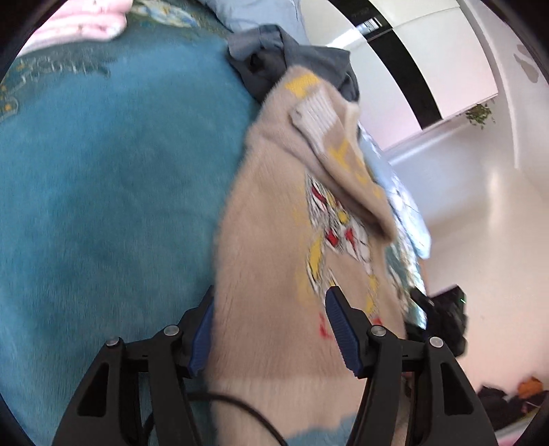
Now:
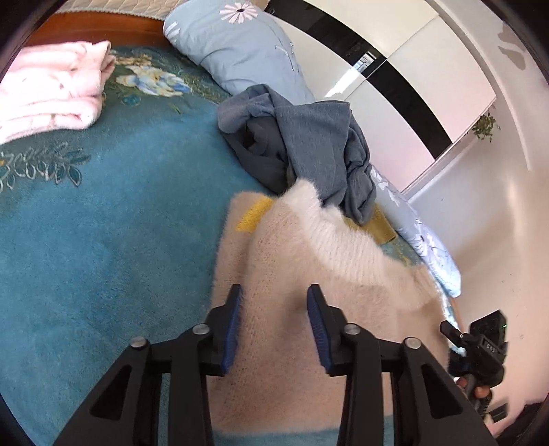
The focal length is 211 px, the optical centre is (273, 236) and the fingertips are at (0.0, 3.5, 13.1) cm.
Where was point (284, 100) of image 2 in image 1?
[293, 39]
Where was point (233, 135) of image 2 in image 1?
[240, 62]
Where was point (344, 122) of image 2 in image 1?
[343, 67]
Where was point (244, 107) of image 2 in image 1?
[256, 39]
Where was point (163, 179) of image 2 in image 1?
[182, 82]
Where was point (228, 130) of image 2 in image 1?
[238, 56]
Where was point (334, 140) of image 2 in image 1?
[331, 78]
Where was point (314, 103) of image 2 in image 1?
[319, 47]
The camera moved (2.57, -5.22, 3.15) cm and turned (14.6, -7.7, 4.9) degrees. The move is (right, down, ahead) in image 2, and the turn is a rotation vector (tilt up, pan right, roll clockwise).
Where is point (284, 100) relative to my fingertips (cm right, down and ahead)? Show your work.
Same point in image 1: (293, 39)
Lens distortion: too large to triangulate
Depth by eye ≈ 25.6 cm
Right of the camera ≈ 1.7 cm
Down from the camera ≈ -19.5 cm
From the fingertips = (right, down, depth) − fingertips = (1.7, -19.5, 25.6) − (0.0, 3.5, 13.1) = (1.7, -23.0, 12.5) cm
Between the fingers? no
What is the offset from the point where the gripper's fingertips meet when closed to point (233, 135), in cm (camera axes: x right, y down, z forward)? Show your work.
Same point in image 1: (240, 62)
Lens distortion: too large to triangulate
Depth by eye ≈ 28.6 cm
Right of the camera ≈ -6.0 cm
Down from the camera ≈ -15.2 cm
From the fingertips = (right, down, depth) − fingertips = (-6.0, -15.2, 28.6) − (0.0, 3.5, 13.1) = (-6.0, -18.7, 15.5) cm
Between the fingers? no
